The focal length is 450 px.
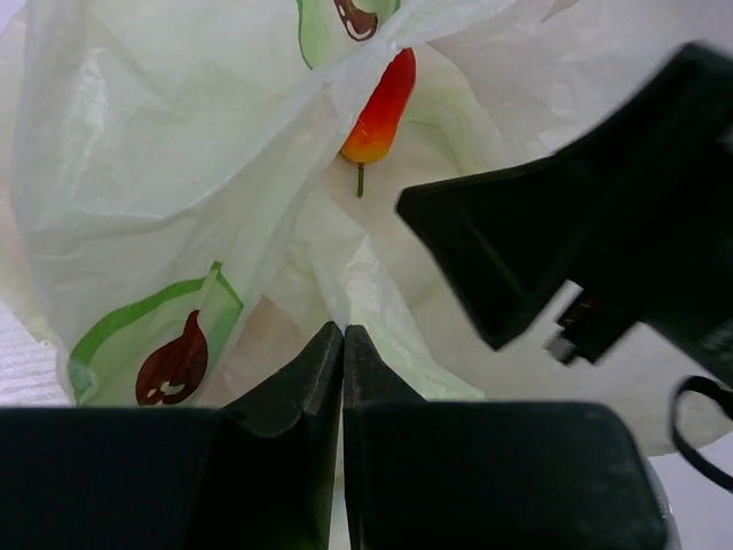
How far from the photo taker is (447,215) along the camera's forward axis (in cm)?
17.1

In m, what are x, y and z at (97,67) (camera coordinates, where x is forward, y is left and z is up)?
(0.204, 0.122, 0.099)

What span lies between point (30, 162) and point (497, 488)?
23.7 cm

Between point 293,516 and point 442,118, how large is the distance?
0.325 meters

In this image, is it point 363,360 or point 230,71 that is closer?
point 363,360

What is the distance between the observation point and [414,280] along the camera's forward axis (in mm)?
305

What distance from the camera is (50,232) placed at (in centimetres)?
18.8

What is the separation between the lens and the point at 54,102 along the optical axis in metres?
0.201

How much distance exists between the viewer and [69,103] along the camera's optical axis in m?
0.204

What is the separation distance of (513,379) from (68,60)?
0.324 m

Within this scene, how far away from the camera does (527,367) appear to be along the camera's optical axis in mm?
336

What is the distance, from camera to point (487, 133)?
13.67 inches

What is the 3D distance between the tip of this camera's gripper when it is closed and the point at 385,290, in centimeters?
2.7

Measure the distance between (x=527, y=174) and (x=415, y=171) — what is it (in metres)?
0.190

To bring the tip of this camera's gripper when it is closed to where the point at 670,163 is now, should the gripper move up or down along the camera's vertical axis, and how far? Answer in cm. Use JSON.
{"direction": "up", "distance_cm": 4.5}

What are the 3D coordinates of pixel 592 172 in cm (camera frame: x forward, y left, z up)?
(12.1, -6.3, 3.0)

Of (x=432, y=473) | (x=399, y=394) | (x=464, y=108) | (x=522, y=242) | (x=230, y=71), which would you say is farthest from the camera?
(x=464, y=108)

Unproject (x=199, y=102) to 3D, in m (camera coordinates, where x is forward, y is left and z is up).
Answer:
(0.221, 0.080, 0.089)

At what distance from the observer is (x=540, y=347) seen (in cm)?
34.6

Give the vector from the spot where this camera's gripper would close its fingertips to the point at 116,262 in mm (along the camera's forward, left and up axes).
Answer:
(44, 102, 25)

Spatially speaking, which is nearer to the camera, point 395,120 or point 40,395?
point 40,395

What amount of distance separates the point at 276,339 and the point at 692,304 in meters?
0.187

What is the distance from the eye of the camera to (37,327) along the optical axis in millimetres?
191

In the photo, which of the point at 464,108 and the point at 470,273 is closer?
the point at 470,273

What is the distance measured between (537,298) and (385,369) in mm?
70

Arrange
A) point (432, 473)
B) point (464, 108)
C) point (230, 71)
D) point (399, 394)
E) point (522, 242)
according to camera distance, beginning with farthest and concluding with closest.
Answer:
point (464, 108)
point (230, 71)
point (522, 242)
point (399, 394)
point (432, 473)

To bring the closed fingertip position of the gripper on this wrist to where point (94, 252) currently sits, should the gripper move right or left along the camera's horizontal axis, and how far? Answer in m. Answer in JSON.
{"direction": "left", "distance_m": 0.110}
